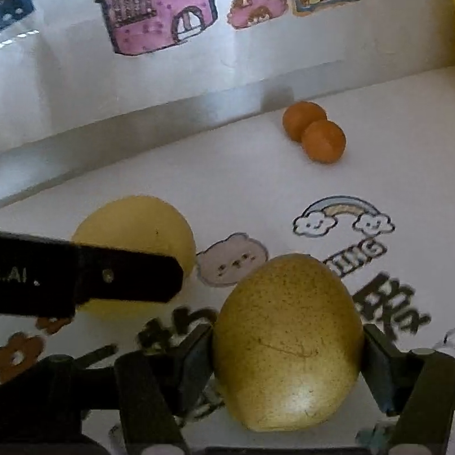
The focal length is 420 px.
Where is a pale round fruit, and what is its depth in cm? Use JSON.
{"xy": [287, 333], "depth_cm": 11.6}
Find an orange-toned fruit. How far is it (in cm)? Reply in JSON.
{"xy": [299, 117], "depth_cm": 29.8}
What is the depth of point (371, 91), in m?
0.378
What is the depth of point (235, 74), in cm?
29.3
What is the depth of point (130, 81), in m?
0.257
